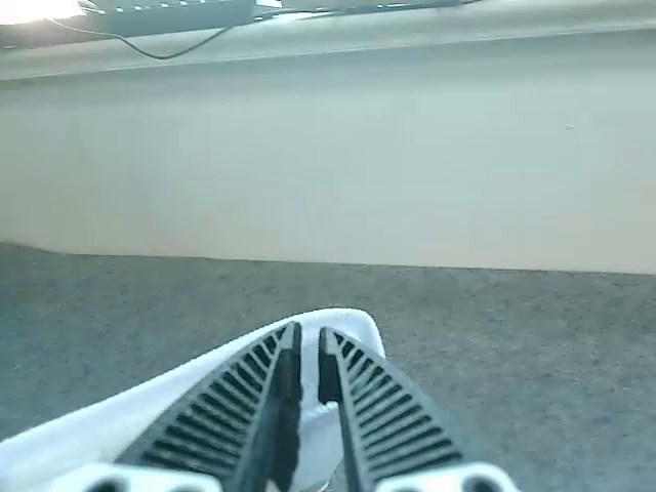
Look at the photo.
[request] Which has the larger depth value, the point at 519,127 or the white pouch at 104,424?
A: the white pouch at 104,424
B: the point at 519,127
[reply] B
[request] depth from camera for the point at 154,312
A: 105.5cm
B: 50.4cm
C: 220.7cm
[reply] B
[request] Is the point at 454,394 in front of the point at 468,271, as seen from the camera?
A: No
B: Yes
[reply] B
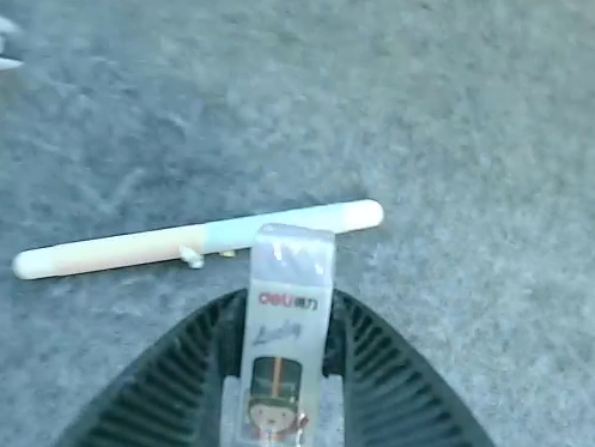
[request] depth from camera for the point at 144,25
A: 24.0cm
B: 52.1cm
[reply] A
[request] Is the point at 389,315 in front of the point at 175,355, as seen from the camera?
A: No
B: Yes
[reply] A
